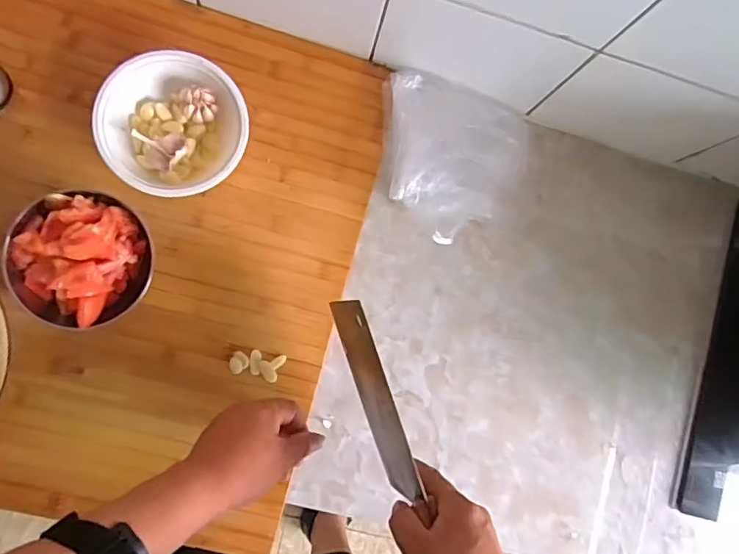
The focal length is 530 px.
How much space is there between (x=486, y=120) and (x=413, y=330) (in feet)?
0.842

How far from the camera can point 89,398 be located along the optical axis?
0.570 meters

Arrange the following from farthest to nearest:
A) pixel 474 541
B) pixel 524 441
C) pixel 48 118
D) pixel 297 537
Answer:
pixel 297 537
pixel 524 441
pixel 48 118
pixel 474 541

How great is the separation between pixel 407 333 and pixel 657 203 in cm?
36.4

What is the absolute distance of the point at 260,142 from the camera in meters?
0.594

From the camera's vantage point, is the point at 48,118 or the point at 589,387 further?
the point at 589,387

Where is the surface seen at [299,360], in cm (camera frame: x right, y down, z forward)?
(-7.7, 9.1, 57.8)

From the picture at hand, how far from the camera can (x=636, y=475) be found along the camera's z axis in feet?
2.153

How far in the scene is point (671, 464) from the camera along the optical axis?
665mm

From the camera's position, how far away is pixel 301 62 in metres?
0.612

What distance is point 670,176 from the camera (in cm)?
67.3

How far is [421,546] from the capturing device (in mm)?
417

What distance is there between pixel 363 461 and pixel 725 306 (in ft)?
1.868

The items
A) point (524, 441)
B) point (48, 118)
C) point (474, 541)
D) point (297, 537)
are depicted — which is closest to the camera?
point (474, 541)

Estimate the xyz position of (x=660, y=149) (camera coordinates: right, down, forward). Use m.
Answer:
(0.434, -0.190, 0.788)

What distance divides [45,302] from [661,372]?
2.335 feet

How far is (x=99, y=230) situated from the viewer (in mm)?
486

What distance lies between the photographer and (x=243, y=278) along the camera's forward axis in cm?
57.6

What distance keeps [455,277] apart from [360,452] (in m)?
0.231

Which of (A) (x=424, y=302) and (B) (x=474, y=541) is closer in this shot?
(B) (x=474, y=541)

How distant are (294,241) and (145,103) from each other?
0.208 m

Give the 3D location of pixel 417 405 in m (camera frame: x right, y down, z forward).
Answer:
(0.056, 0.150, 0.614)
